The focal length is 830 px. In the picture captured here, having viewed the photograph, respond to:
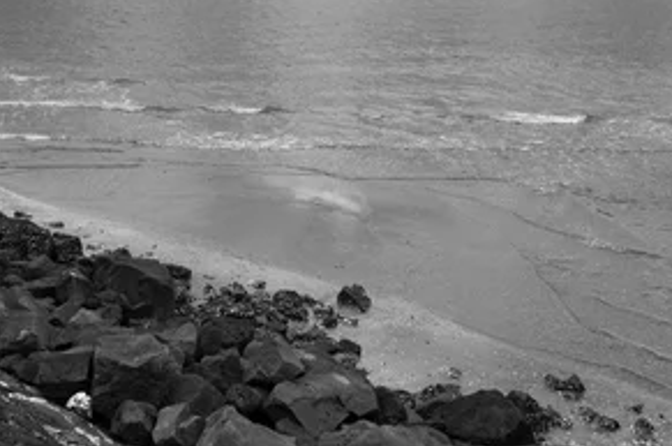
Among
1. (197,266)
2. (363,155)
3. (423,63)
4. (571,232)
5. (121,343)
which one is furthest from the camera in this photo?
(423,63)

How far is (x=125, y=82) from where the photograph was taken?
1463 inches

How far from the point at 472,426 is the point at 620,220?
10426 mm

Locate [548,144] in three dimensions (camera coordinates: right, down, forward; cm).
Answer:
(671, -250, 2636)

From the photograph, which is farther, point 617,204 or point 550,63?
point 550,63

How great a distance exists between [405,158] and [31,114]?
14.0m

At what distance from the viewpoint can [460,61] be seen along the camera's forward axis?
1863 inches

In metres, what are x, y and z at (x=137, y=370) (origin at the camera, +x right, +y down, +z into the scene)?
(-2.13, 1.58, 8.96)

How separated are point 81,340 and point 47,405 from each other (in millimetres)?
1426

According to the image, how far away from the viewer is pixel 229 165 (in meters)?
23.0

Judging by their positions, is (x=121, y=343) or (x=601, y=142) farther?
(x=601, y=142)

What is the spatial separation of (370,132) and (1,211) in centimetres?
1351

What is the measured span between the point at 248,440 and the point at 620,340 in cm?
723

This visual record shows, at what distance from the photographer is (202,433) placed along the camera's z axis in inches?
324

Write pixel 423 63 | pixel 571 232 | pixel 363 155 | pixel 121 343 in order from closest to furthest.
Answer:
pixel 121 343, pixel 571 232, pixel 363 155, pixel 423 63

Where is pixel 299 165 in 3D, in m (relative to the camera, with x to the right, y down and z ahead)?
(-1.04, -1.63, 23.29)

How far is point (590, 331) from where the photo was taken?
13.3 metres

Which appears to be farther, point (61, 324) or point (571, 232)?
point (571, 232)

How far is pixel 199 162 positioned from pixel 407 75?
20.4 m

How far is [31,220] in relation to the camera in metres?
17.0

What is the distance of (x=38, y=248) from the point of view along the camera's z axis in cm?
1465

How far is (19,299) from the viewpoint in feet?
35.2

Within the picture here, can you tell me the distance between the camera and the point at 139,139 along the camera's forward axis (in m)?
25.9
